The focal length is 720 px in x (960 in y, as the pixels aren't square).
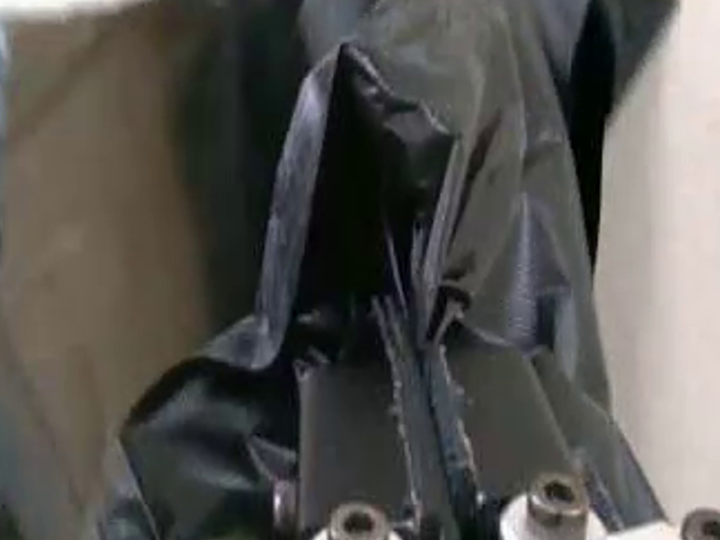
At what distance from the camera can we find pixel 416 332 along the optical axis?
4.95 inches

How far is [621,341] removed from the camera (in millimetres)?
424

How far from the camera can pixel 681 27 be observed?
1.217 feet

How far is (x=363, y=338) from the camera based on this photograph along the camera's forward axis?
0.129 meters

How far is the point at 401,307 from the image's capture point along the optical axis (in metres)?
0.129

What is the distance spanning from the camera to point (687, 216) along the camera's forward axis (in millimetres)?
394

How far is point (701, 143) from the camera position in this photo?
382mm

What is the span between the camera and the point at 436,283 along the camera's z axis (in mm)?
126

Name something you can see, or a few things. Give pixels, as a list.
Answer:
- bag [381,170]
